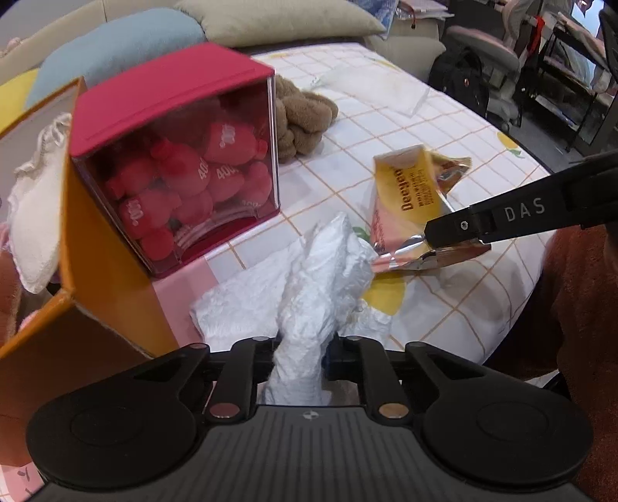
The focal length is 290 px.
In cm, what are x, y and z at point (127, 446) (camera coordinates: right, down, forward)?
(-3.7, 3.9, 4.0)

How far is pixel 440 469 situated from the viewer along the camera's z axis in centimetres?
3.9

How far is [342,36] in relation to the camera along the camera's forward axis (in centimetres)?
54.6

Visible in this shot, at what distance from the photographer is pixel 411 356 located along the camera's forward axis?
0.09 metres

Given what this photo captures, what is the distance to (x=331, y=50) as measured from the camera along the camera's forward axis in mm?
468

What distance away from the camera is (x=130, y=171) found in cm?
12.5

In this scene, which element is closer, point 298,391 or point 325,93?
point 298,391

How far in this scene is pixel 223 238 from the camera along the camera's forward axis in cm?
20.8

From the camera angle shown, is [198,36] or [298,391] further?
[198,36]

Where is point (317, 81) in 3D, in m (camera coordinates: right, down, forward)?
(0.011, -0.259, 0.366)

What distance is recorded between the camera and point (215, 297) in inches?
6.02

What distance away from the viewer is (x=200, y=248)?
0.653 ft

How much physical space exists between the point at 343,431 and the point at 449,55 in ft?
3.51

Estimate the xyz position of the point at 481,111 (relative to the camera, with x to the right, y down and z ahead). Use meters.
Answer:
(0.577, -0.495, 0.754)

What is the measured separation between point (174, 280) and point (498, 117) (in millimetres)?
1595

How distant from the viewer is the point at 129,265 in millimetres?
144

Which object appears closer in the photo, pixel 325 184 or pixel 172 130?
pixel 172 130

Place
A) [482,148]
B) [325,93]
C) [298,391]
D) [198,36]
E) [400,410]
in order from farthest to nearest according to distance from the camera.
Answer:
1. [198,36]
2. [325,93]
3. [482,148]
4. [298,391]
5. [400,410]

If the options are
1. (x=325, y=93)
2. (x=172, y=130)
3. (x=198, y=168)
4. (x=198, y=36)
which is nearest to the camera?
(x=172, y=130)

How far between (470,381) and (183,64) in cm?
21.6

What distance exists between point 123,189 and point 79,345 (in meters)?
0.09

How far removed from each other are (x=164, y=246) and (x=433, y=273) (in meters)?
0.19

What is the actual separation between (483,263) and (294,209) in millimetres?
157
